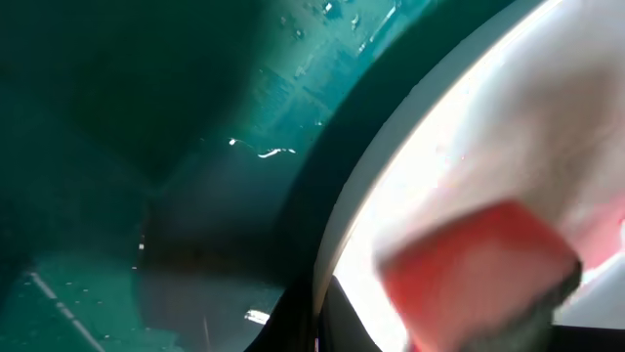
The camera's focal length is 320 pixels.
Operator: How much distance separates the camera from pixel column 548, row 102? Answer in a sentence.
Robot: Pixel column 548, row 102 lies at roughly 3.8 inches from the camera.
Operator: What is the depth value of pixel column 426, row 286? Answer in a sentence.
Robot: The distance from the camera to pixel column 426, row 286 is 3.9 inches.
Operator: Compare the depth of pixel column 143, row 118 and pixel column 399, row 272; which is closer to the camera? Answer in a sentence.
Robot: Between pixel column 143, row 118 and pixel column 399, row 272, the one closer to the camera is pixel column 143, row 118.
Operator: What is the depth value of pixel column 221, row 274? Answer in a sentence.
Robot: Relative to the camera, pixel column 221, row 274 sits at a depth of 3.5 inches.
